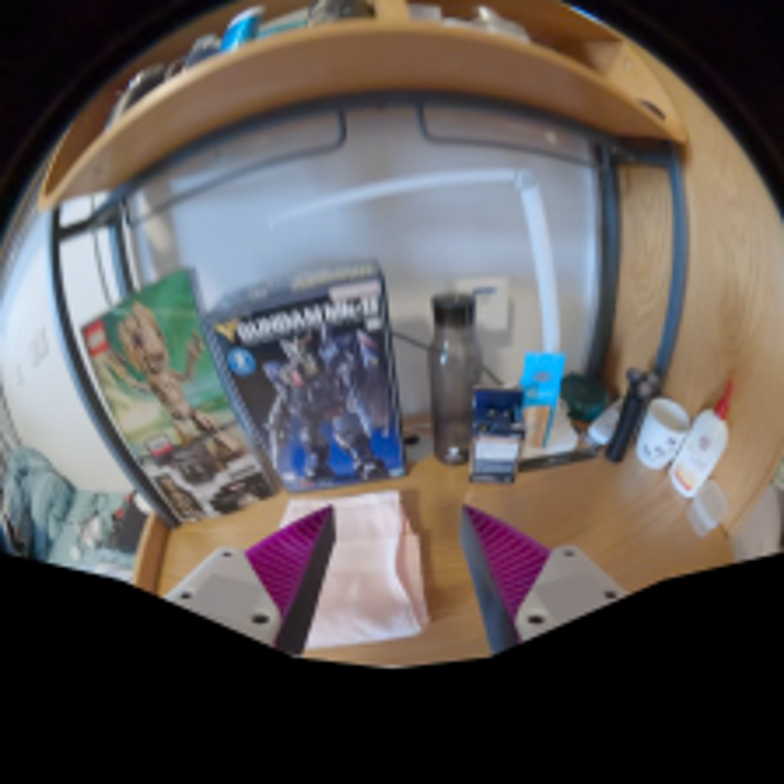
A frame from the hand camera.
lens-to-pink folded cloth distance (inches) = 11.4
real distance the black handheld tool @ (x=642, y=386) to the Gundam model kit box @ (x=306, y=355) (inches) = 17.6
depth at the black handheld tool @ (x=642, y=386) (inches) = 12.8
